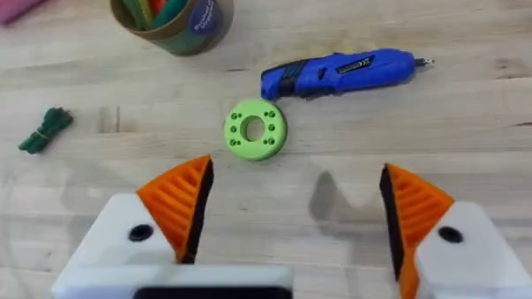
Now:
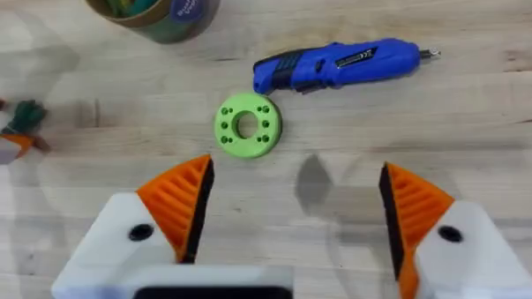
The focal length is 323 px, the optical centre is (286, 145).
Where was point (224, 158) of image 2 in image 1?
[232, 160]
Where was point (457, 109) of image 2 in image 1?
[452, 114]
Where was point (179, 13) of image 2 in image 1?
[195, 27]
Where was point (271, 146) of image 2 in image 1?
[276, 149]
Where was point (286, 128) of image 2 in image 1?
[291, 132]
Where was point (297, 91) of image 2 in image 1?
[302, 97]
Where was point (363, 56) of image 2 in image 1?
[361, 63]
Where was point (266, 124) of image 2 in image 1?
[272, 128]
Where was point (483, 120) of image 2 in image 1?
[477, 124]
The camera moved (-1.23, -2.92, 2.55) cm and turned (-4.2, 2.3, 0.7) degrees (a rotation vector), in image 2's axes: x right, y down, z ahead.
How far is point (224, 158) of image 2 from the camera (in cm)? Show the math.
In image 1: (232, 160)
Lens distortion: small
With the camera's turn undone = (232, 160) rotated by (4.2, -2.3, -0.7) degrees = (219, 137)
Disparity in y = 137 − 158 = -21 px
Pixels from centre = 137 − 145 = -8 px
Depth = (focal length × move down − pixels from centre × move ahead) / disparity = (323 × (-2.92) − (-8) × 2.55) / (-21) = (-943.16 − (-20.4)) / (-21) = -922.76 / (-21) = 43.9 cm
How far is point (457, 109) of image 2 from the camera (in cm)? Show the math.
In image 1: (452, 114)
Lens distortion: small
With the camera's turn undone = (452, 114) rotated by (4.2, -2.3, -0.7) degrees = (437, 89)
Disparity in x = 437 − 457 = -20 px
Pixels from centre = 437 − 286 = 151 px
Depth = (focal length × move right − pixels from centre × move ahead) / disparity = (323 × (-1.23) − 151 × 2.55) / (-20) = (-397.29 − 385.05) / (-20) = -782.34 / (-20) = 39.1 cm
